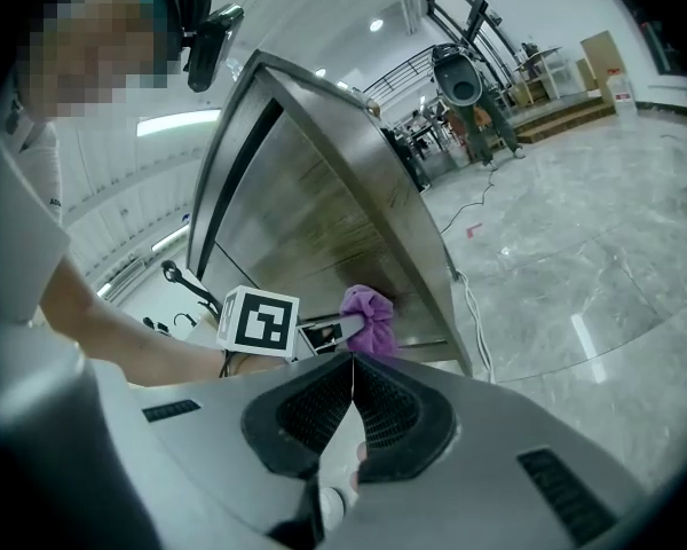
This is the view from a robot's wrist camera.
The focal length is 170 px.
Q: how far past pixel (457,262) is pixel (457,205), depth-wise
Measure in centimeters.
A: ~40.8 cm.
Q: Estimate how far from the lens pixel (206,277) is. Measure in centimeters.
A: ~55.8 cm.
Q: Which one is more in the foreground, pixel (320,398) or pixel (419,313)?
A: Pixel (320,398).
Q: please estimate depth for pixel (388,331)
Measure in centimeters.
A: ~27.8 cm.
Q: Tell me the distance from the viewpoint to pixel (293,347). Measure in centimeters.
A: ~17.1 cm.
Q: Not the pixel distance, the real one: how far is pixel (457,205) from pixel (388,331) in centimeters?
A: ~133.3 cm.
